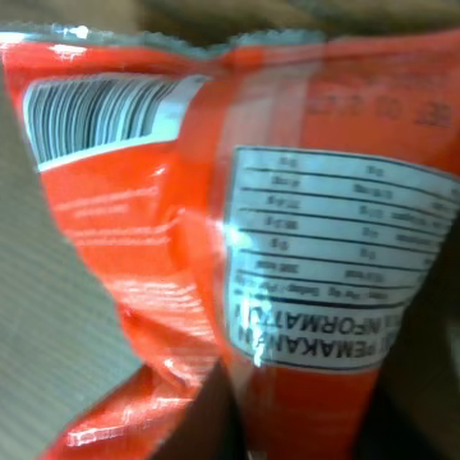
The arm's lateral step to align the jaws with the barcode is 4.3 centimeters to the left.
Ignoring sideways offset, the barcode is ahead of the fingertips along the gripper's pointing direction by 2.4 centimeters.
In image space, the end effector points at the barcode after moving up.
